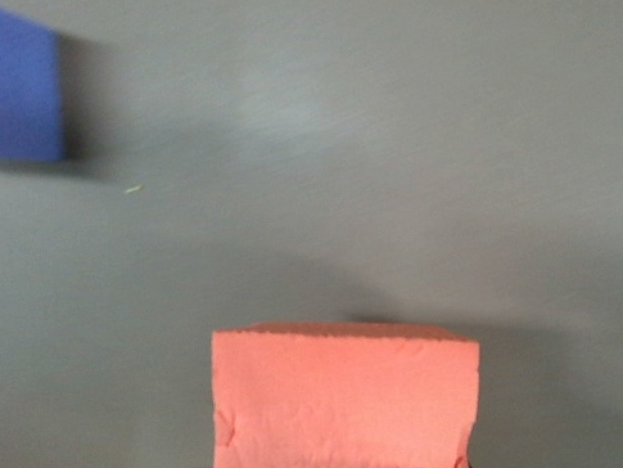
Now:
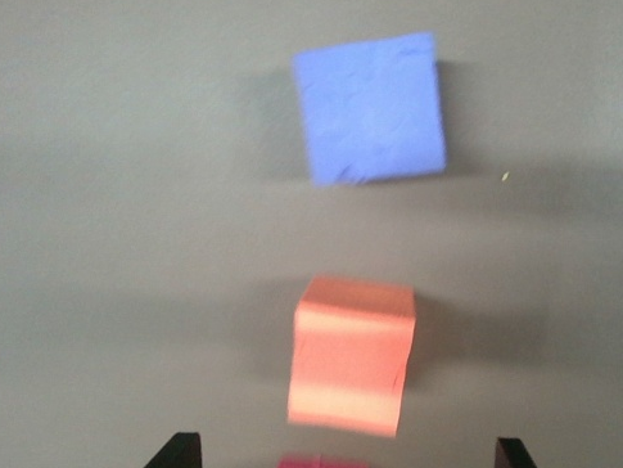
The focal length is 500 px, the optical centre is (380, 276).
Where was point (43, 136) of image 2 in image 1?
out of view
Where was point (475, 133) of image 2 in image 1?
[102, 130]
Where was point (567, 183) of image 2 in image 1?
[200, 211]
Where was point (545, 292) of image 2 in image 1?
[172, 345]
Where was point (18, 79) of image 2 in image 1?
out of view
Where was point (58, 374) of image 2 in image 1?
out of view
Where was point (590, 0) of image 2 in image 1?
out of view
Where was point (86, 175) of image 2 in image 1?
out of view
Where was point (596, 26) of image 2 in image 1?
[240, 17]
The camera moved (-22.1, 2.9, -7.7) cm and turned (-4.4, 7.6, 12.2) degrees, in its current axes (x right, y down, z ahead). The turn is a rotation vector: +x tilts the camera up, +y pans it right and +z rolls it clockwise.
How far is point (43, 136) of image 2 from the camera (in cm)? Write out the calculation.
Match in image 1: out of view, so can't triangulate
Depth ≈ 28.6 cm
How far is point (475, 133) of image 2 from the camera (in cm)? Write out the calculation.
Match in image 1: (102, 130)
Lens distortion: small
Without the rotation = (102, 130) rotated by (4.4, -7.6, -12.2) degrees = (-33, 149)
Disparity in x = -33 − 475 = -508 px
Pixels from centre = -33 − 380 = -413 px
Depth = (focal length × move right − pixels from centre × move ahead) / disparity = (500 × (-22.1) − (-413) × (-7.7)) / (-508) = (-11050 − 3180.1) / (-508) = -14230.1 / (-508) = 28.0 cm
